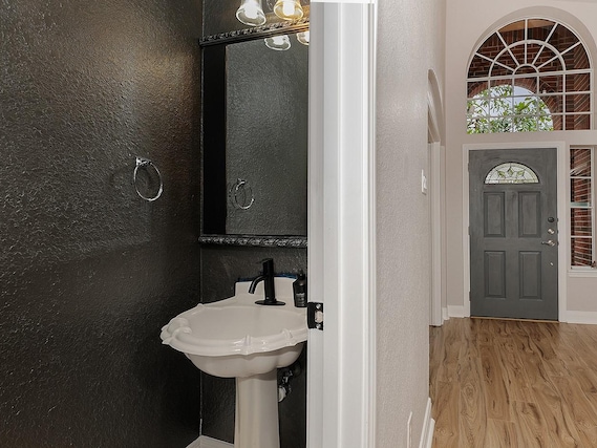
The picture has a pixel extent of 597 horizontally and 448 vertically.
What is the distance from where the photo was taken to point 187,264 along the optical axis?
2009mm

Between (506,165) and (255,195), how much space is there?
3658 mm

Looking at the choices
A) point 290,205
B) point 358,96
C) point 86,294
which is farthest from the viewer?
point 290,205

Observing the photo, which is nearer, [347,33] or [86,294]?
[347,33]

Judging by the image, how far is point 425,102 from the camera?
2.16 meters

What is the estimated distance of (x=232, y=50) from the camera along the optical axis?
6.74ft

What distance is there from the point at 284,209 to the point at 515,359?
2516 mm

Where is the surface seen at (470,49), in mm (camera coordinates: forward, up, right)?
(4759, 1865, 1842)

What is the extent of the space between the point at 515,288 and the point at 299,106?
381cm

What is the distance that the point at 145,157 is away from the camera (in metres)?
1.77

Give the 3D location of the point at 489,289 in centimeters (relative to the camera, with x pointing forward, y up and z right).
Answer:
(480, -70, 206)

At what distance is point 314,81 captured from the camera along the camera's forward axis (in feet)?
3.07

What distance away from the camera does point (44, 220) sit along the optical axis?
1.39 metres

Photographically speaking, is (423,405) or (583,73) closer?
(423,405)

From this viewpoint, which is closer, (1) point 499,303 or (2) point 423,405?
(2) point 423,405

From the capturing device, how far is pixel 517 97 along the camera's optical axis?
15.8 ft

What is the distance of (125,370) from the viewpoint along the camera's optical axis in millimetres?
1686

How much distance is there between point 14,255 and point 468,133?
4.59 meters

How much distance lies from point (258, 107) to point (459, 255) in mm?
3526

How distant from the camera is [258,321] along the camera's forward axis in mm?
1764

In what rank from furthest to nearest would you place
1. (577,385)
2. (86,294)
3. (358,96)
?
1. (577,385)
2. (86,294)
3. (358,96)

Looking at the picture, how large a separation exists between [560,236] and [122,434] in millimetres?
4520

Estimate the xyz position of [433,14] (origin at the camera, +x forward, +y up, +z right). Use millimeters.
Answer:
(2583, 1221, 787)
